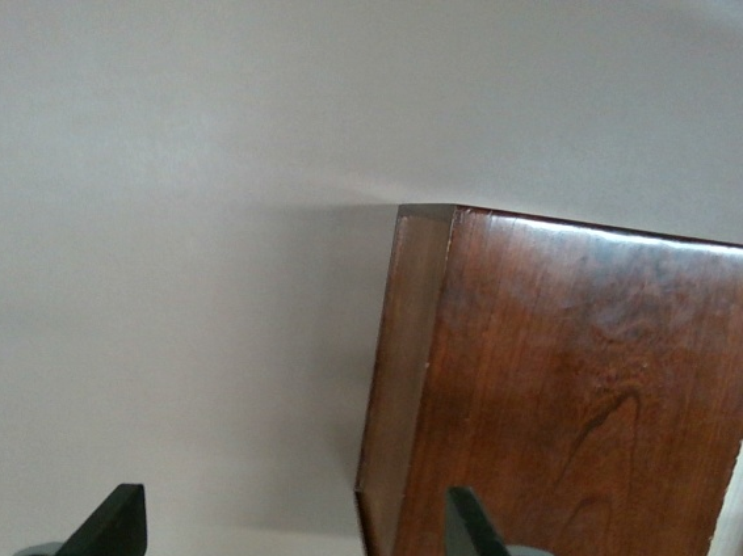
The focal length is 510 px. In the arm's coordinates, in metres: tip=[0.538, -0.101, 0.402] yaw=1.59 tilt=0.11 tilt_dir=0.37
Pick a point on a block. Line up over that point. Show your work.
Block: pixel (557, 374)
Spot straight below the gripper: (304, 308)
Error right in the image: about 0.186 m
Error up in the image: about -0.020 m
Image right, in the arm's axes = (cos(yaw), sin(yaw)) = (cos(1.59), sin(1.59)) = (-0.019, 1.000)
Image up, in the arm's axes = (-sin(yaw), cos(yaw)) = (-1.000, -0.019)
Move = error right * image right + error up * image up = 0.186 * (-0.019, 1.000) + (-0.020) * (-1.000, -0.019) = (0.016, 0.186) m
Goal = tip + move = (0.538, -0.101) + (0.016, 0.186) = (0.554, 0.085) m
Length of the move = sqrt(0.016^2 + 0.186^2) = 0.187 m
Lined up before the move (within 0.02 m)? 0.187 >= 0.02, so no
